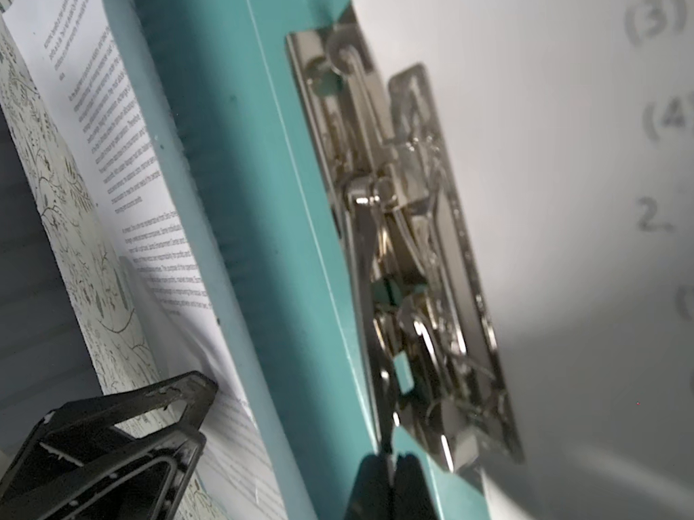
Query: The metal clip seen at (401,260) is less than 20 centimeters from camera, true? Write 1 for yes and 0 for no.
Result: 1
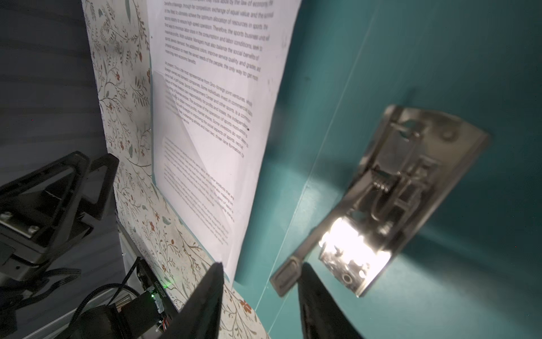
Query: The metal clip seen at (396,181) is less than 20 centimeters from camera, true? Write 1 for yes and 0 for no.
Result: 1
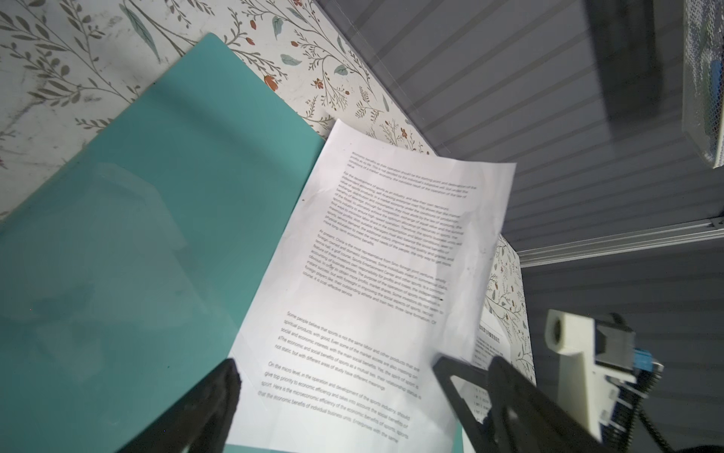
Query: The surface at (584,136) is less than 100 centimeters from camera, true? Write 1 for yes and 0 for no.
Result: 1
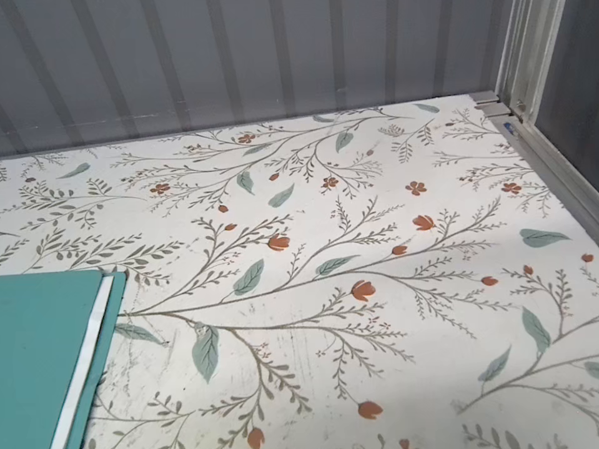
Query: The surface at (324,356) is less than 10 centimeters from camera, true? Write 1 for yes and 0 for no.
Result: 0
